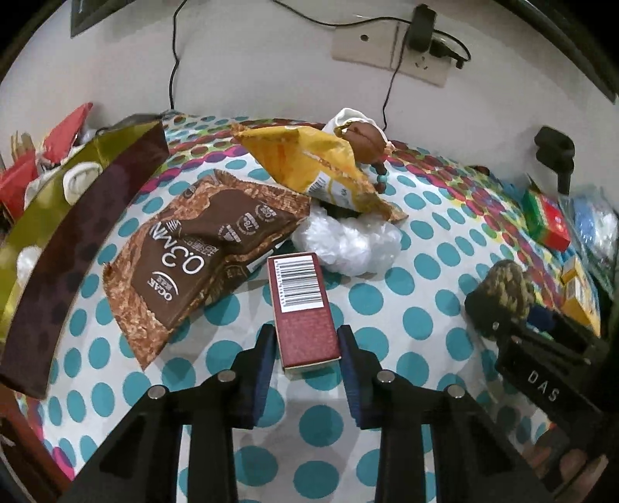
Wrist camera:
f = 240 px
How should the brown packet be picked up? Grip it gently by an edge so that the packet and whatever is inside don't get crushed.
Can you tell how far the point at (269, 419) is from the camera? 105 millimeters
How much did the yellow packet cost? I can't tell its price from the photo.
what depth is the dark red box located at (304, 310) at 115 millimeters
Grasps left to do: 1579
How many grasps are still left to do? There are 1579 grasps left to do.
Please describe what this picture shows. Black gripper jaws are around a small dark red box on a table with a dotted cloth, with snack packets, crumpled plastic and other items around it.
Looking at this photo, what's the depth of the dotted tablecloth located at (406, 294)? 156 millimeters
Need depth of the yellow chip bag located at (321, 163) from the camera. 140 millimeters
